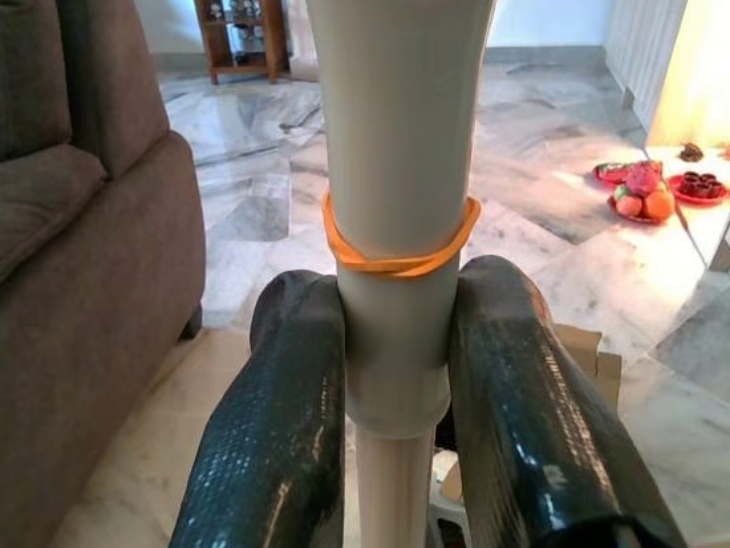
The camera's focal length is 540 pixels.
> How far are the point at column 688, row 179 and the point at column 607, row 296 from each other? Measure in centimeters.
54.8 cm.
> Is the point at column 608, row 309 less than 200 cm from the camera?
Yes.
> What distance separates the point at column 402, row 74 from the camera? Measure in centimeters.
6.3 cm.
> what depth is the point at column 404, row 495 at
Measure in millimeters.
123 mm.
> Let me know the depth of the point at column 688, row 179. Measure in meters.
1.521 m.
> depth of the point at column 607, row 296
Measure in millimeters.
1242 mm.
